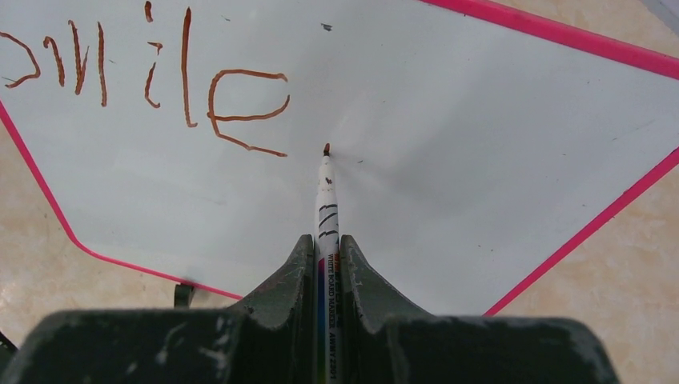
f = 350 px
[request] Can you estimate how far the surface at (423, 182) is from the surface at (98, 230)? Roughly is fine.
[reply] 263 millimetres
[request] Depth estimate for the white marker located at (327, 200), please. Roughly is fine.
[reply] 151 millimetres
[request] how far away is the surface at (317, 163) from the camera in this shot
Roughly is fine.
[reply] 190 millimetres
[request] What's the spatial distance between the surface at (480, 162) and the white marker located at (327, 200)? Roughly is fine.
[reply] 79 millimetres
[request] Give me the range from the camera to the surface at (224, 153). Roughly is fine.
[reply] 199 millimetres
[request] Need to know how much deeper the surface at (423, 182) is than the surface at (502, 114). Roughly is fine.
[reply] 35 millimetres
